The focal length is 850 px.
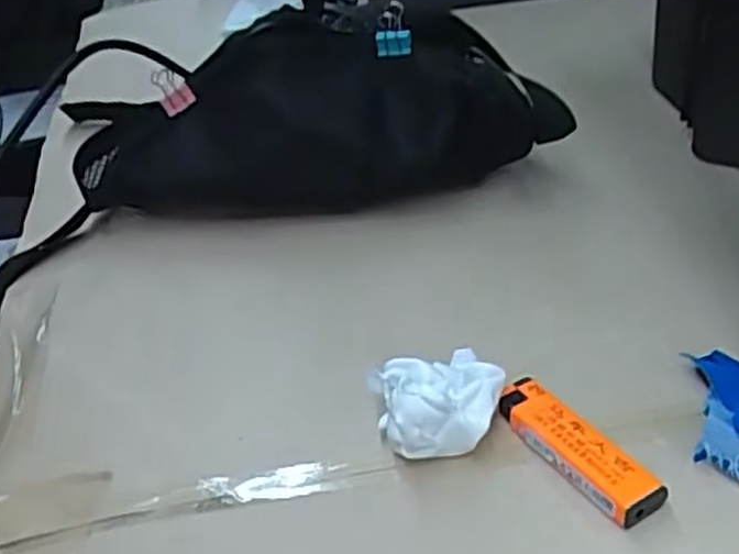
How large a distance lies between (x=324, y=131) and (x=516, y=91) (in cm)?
11.5

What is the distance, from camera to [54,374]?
1.404 ft

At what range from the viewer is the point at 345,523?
341 mm

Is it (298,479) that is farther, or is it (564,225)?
(564,225)

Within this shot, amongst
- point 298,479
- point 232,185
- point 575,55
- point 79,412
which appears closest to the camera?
point 298,479

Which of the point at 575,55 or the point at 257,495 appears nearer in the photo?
the point at 257,495

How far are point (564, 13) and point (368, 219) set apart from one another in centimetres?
37.5

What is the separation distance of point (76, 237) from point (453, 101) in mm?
244

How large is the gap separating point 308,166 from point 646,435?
0.776 feet

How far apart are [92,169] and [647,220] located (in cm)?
33.0

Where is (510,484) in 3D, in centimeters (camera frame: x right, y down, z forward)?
(5.8, 8.6, 34.9)

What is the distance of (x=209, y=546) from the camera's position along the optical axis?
0.337 metres

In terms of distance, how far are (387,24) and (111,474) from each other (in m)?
0.289

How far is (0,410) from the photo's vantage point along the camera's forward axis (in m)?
0.413

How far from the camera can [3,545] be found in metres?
0.348

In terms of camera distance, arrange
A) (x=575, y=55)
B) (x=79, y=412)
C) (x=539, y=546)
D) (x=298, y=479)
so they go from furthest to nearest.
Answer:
(x=575, y=55) > (x=79, y=412) > (x=298, y=479) > (x=539, y=546)

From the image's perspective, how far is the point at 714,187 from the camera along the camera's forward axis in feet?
1.606

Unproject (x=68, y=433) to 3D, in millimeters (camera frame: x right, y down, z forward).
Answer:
(-140, 73, 392)

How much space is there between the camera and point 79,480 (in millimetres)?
366

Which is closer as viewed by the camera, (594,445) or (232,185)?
(594,445)

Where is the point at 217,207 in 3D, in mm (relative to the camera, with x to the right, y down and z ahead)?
(-92, -42, 512)

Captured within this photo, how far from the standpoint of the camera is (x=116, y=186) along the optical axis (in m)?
0.510

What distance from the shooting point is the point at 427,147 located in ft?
1.600
